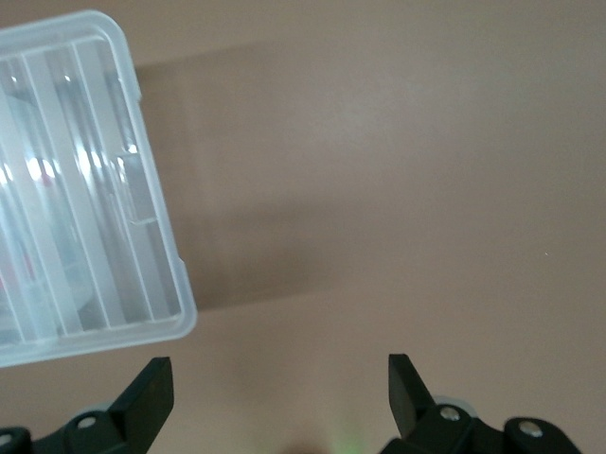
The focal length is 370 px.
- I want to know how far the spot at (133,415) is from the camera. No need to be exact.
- The camera is 0.12 m from the spot at (133,415).
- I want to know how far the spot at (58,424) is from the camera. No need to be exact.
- The camera is 0.69 m from the spot at (58,424).
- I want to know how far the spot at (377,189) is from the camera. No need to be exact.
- The camera is 0.60 m from the spot at (377,189).
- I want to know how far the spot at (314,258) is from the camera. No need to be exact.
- The camera is 0.62 m from the spot at (314,258).
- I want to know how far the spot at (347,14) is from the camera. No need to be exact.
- The camera is 0.55 m from the spot at (347,14).
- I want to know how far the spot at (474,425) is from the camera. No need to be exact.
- The camera is 0.10 m from the spot at (474,425).
